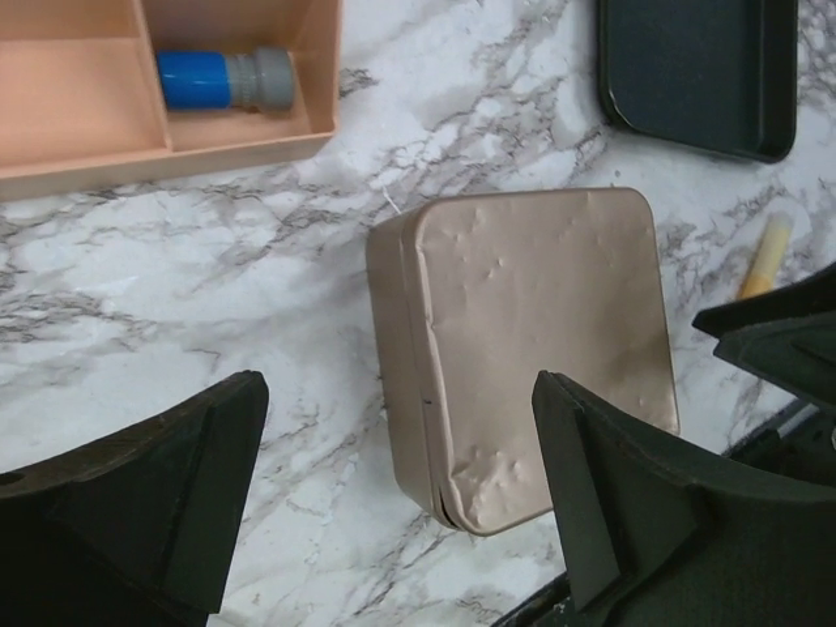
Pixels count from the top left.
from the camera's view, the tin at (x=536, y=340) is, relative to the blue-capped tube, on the right.
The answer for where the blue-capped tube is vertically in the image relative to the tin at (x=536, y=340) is up.
